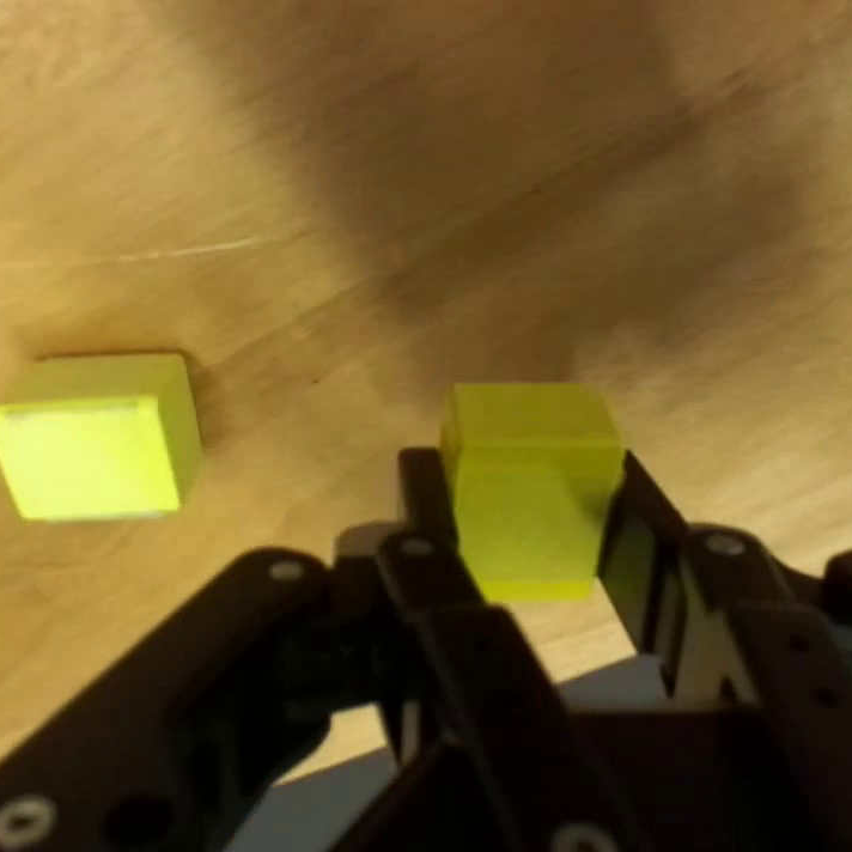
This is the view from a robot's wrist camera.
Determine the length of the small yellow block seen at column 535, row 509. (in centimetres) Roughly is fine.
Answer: It comes to about 4 cm.
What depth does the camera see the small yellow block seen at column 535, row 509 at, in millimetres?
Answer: The small yellow block seen at column 535, row 509 sits about 152 mm away.
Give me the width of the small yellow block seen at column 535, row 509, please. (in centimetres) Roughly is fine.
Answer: Roughly 3 cm.
